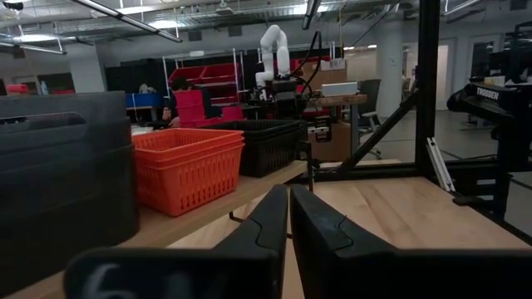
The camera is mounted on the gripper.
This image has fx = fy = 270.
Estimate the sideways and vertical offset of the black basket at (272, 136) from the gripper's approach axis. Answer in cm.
left: 0.5 / down: 5.0
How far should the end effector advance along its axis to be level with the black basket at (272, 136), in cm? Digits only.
25.3
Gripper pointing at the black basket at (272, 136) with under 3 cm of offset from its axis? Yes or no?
No
